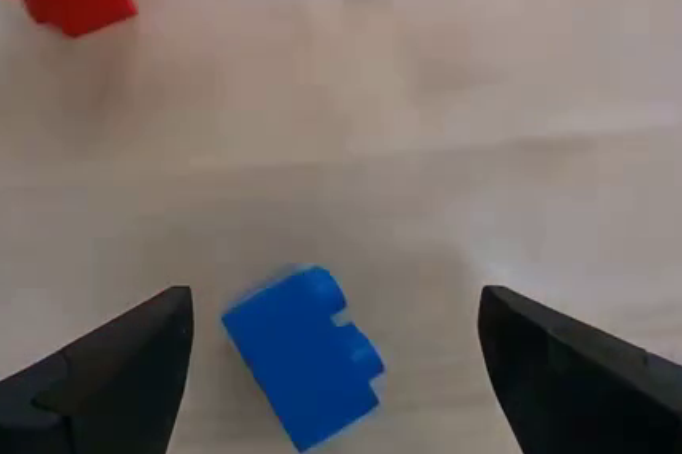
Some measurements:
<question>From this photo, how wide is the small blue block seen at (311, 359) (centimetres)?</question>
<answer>2.5 centimetres</answer>
